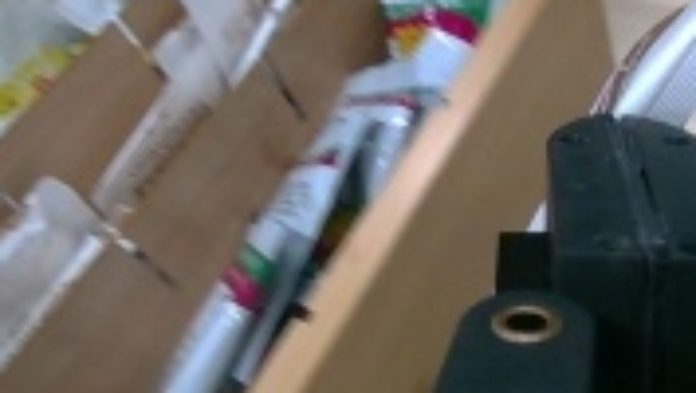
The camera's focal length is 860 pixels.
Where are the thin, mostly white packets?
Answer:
They are in the compartments of a wooden box.
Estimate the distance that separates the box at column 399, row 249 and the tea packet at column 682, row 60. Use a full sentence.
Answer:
The tea packet at column 682, row 60 lies at a distance from the box at column 399, row 249 of about 10.3cm.
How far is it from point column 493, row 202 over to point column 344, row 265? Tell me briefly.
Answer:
Point column 493, row 202 and point column 344, row 265 are 6.0cm apart.
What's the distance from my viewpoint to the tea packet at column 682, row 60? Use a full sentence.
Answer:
The tea packet at column 682, row 60 has a depth from the camera of 13.8cm.
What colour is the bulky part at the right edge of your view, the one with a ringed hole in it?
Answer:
Black
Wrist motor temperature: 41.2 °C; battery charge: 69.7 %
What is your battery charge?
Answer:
69.7 %
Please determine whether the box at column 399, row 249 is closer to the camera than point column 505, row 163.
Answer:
yes
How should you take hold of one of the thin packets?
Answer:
Gently, pinching its top edge and lifting straight out
